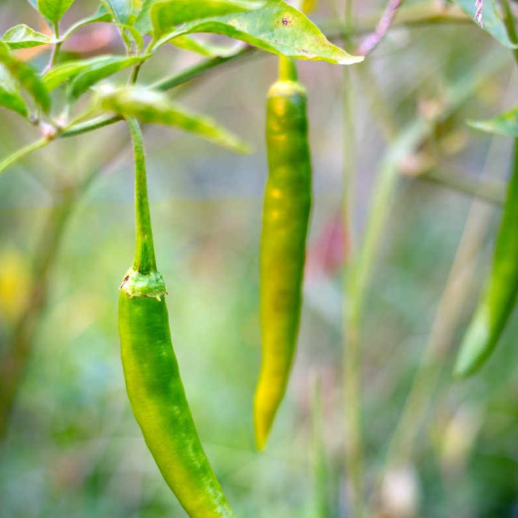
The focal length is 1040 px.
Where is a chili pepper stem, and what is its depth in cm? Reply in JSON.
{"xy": [140, 203], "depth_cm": 18.4}
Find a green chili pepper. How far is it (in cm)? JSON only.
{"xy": [174, 404], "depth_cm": 20.1}
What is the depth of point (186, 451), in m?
0.20
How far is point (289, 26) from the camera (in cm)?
18.3
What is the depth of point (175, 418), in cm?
20.1
